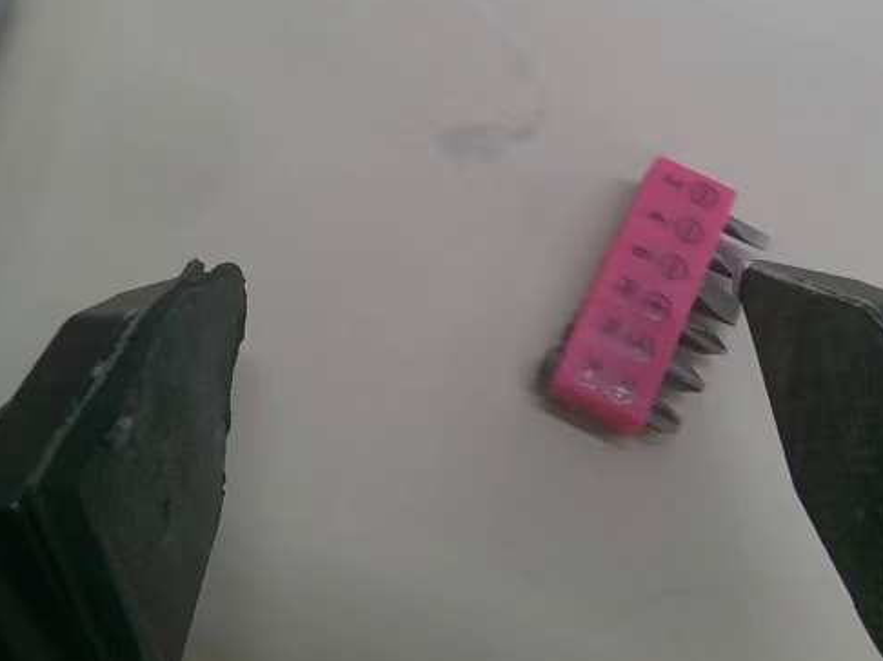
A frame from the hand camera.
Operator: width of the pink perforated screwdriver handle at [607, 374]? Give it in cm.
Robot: About 1.6cm
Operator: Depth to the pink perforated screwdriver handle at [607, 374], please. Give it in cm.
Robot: About 11.1cm
